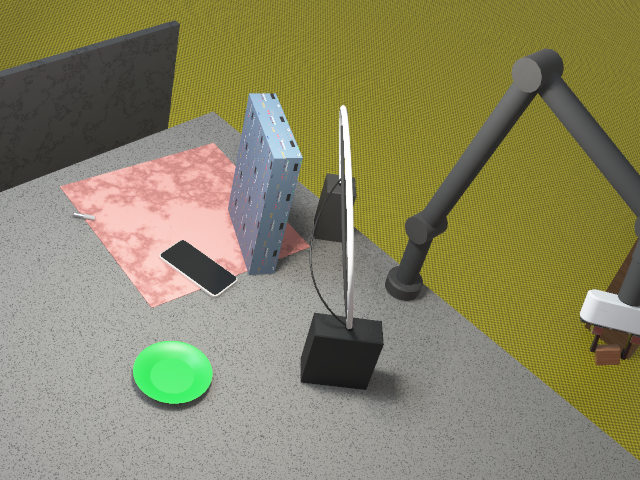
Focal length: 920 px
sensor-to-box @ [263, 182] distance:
6 feet
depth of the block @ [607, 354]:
5 feet
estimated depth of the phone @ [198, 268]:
6 feet
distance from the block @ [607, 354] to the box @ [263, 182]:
2 feet
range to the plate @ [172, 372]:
6 feet
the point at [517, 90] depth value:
5 feet
